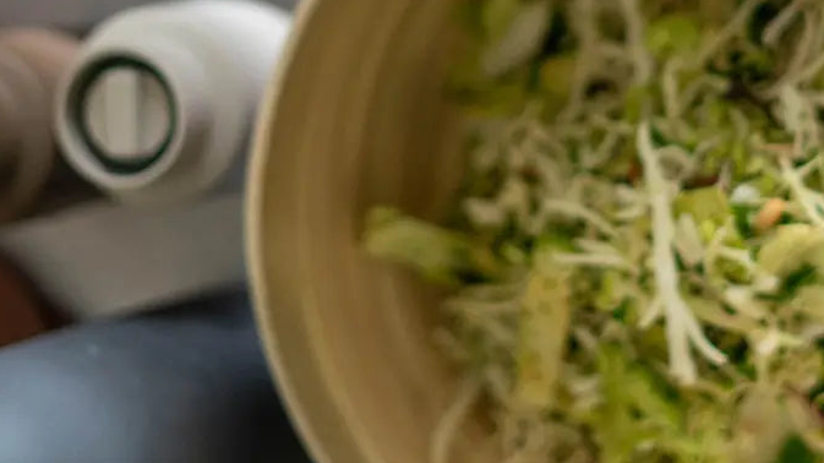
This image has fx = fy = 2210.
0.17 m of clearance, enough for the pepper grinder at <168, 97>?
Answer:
yes
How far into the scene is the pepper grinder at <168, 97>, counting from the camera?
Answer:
about 737 mm
